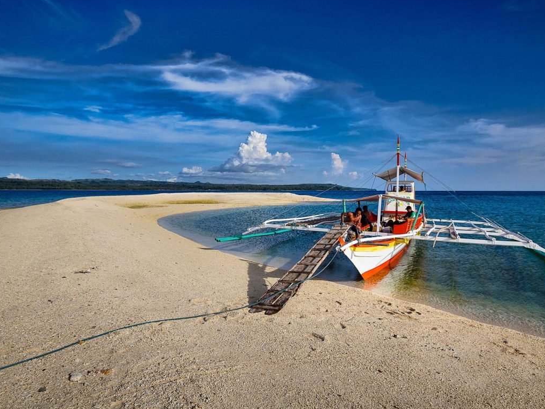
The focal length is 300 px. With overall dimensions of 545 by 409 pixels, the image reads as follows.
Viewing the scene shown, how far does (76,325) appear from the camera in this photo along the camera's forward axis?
6.05m

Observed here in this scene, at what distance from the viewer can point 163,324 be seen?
6.23m

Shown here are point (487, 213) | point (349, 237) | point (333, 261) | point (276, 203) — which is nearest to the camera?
point (349, 237)

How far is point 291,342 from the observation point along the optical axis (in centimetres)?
571

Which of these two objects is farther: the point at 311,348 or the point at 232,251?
the point at 232,251

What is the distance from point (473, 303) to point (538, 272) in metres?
6.55

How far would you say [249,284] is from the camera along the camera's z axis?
970 cm

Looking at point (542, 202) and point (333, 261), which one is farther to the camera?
point (542, 202)

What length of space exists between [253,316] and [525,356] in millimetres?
5555

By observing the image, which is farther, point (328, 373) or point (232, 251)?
point (232, 251)

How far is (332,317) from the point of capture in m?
7.03

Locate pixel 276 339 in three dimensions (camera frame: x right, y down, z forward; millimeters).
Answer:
(87, 2638, 5814)

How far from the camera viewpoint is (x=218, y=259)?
13.6 m

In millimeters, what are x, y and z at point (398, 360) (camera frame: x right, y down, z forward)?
(2267, 2810, 5262)

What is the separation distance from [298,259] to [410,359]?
947 centimetres

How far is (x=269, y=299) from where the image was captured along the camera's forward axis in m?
7.59

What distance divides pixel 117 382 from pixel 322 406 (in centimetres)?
294

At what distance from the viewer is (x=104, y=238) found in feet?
47.6

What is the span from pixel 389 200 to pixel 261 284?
1180 centimetres

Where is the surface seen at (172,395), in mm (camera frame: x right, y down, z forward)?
(-1372, 2631, 4144)

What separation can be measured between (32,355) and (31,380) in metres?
0.77

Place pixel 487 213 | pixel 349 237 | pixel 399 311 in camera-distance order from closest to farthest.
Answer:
1. pixel 399 311
2. pixel 349 237
3. pixel 487 213

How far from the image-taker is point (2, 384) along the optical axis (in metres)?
4.26
